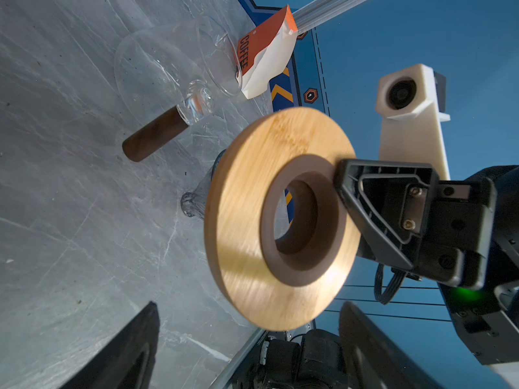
**Question:** How far must you still advance to be level with the green light seen at (465,296)? Give it in meters.
**Answer:** 0.073 metres.

